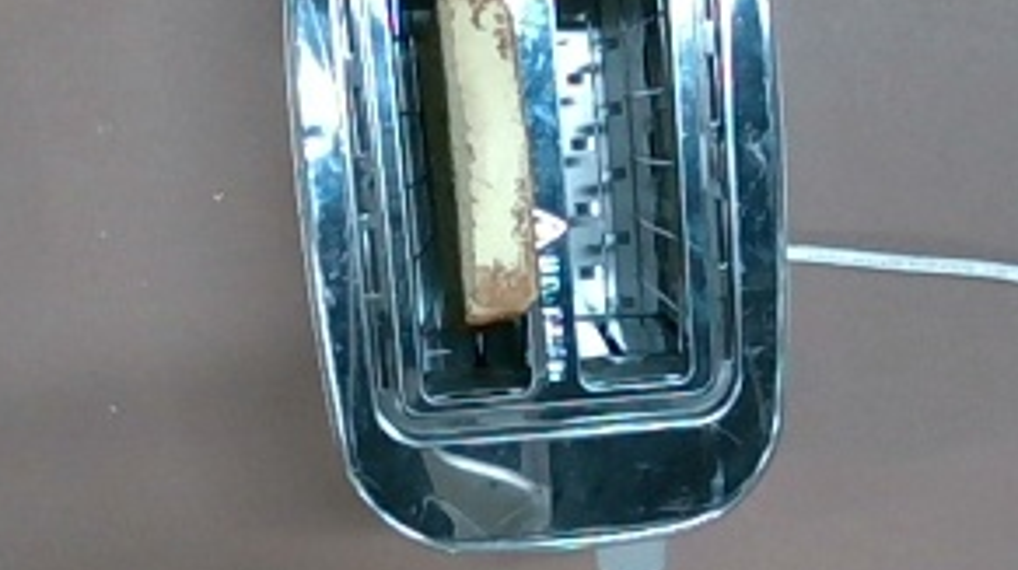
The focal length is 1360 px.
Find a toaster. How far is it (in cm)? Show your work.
Location: (533, 159)
Edge pixels: (299, 184), (779, 136)
Apparent span = √((779 − 299)² + (184 − 136)²) = 482 px
Actual span ≈ 15.3 cm
Depth = focal length × actual span / apparent span = 1360 × 15.3 / 482 = 43.2 cm
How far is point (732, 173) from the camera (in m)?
0.431
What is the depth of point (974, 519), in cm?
62.7
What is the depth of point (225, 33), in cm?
59.7
